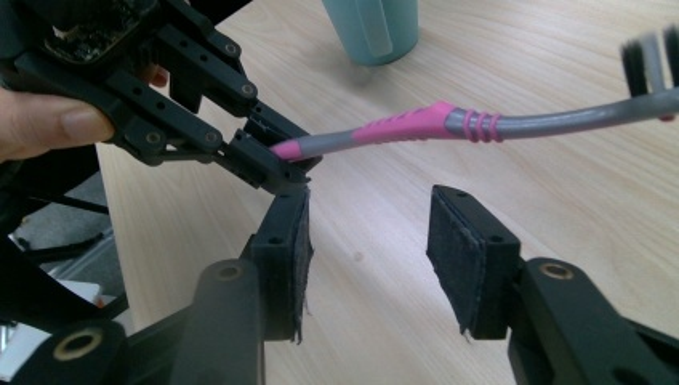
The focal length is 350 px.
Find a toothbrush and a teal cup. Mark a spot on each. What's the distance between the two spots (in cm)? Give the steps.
Toothbrush: pixel (442, 121), depth ≈ 10.3 cm
Teal cup: pixel (373, 23), depth ≈ 25.0 cm
Offset in the image plane ≈ 10.1 cm
Depth offset = 25.0 - 10.3 = 14.7 cm
Straight-line distance = sqrt(offset in the image plane^2 + depth offset^2) = sqrt(10.1^2 + 14.7^2) = 17.8 cm
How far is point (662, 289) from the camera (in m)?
0.159
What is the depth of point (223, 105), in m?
0.180
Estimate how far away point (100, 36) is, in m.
0.139
